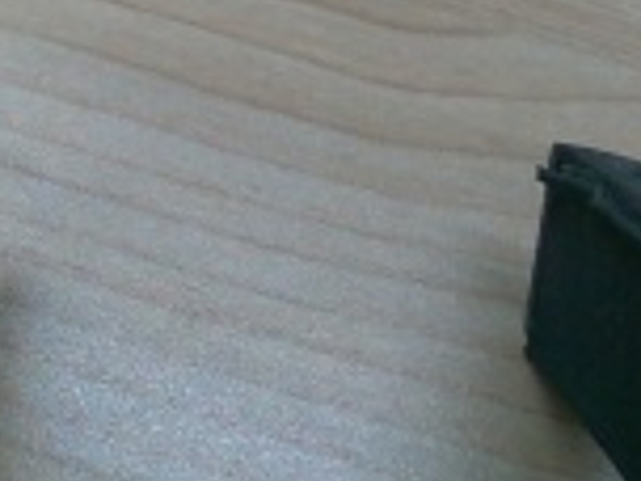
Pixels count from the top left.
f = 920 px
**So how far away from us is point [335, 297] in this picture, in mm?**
Approx. 112 mm

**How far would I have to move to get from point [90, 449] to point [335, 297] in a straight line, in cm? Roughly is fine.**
Approx. 3 cm

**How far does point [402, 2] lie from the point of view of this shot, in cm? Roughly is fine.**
Approx. 13 cm

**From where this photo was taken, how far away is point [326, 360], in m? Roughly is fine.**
Approx. 0.11 m

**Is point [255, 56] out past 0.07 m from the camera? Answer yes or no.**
Yes

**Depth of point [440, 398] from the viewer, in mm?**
Approx. 109 mm

